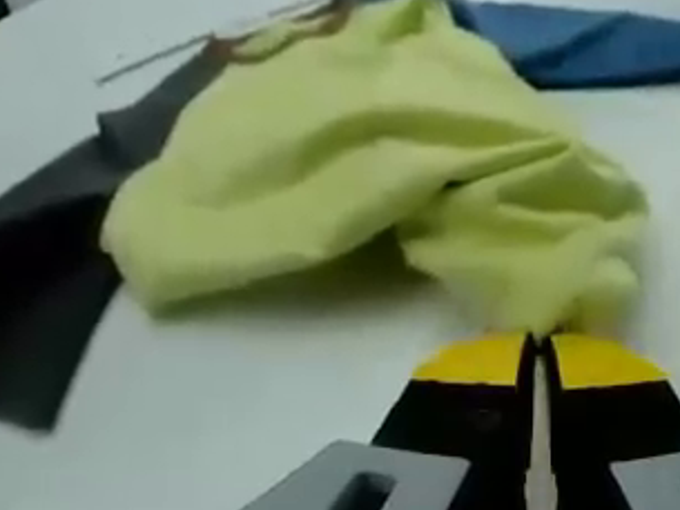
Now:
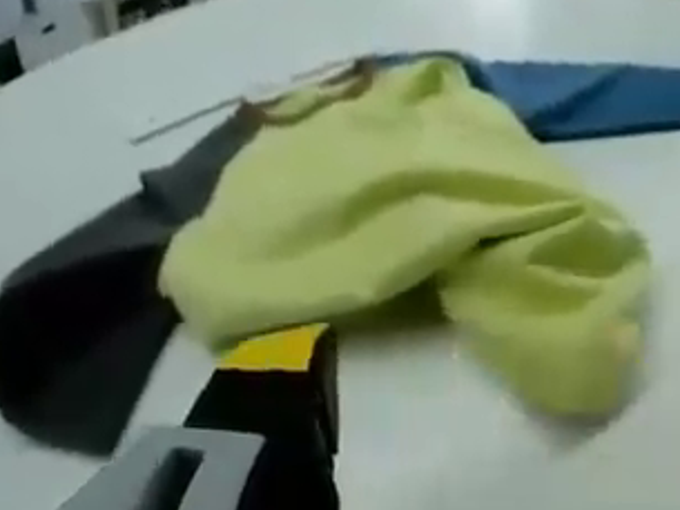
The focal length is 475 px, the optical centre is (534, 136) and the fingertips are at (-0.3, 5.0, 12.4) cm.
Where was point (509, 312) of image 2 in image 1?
[478, 273]
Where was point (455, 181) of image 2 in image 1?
[425, 122]
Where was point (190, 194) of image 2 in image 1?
[145, 138]
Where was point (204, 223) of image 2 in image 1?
[157, 167]
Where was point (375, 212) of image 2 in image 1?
[334, 155]
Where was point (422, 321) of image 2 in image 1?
[388, 278]
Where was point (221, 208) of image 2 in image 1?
[177, 149]
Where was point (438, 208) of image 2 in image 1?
[399, 151]
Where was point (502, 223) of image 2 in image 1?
[470, 165]
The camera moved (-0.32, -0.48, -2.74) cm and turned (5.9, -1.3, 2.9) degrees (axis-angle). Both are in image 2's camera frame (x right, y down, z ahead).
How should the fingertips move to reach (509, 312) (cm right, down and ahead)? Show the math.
Match in image 1: (478, 273)
Lens distortion: too large to triangulate
Depth by eye ≈ 17.4 cm
Right of the camera ≈ -1.0 cm
Down from the camera ≈ 6.8 cm
From the fingertips = (right, down, depth) - fingertips = (-1.0, 6.8, 17.4) - (-0.3, 5.0, 12.4) = (-0.7, 1.8, 5.0) cm
Between the fingers? no
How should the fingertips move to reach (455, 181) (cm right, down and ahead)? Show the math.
Match in image 1: (425, 122)
Lens distortion: too large to triangulate
Depth by eye ≈ 22.0 cm
Right of the camera = (x - centre x) × depth / focal length = (455 - 534) × 22.0 / 475 = -3.7 cm
Down from the camera = (y - centre y) × depth / focal length = (181 - 136) × 22.0 / 475 = 2.1 cm
From the fingertips = (right, down, depth) - fingertips = (-3.7, 2.1, 22.0) - (-0.3, 5.0, 12.4) = (-3.4, -2.9, 9.6) cm
Between the fingers? no
